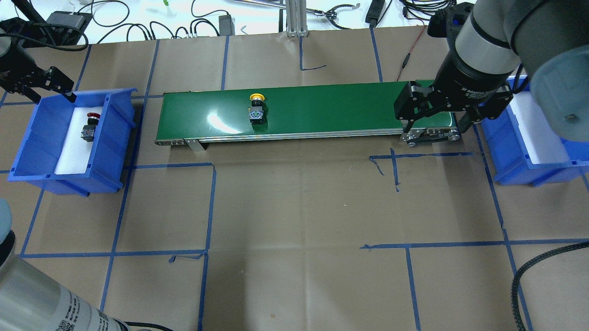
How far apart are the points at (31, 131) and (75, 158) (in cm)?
11.8
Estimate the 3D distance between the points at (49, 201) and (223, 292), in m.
0.550
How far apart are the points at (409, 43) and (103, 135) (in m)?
0.935
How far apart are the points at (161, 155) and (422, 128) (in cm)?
71.8
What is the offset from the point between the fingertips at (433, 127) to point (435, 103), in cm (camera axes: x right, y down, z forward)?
-3.1, -2.5, -8.0
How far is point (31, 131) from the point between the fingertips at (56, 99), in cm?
12.6
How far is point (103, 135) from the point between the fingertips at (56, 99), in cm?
13.5
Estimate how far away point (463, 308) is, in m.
0.716
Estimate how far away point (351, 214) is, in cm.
81.8
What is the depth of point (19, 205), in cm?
87.7
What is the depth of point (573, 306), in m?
0.708
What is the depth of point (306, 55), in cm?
103.8
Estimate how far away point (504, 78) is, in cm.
36.5
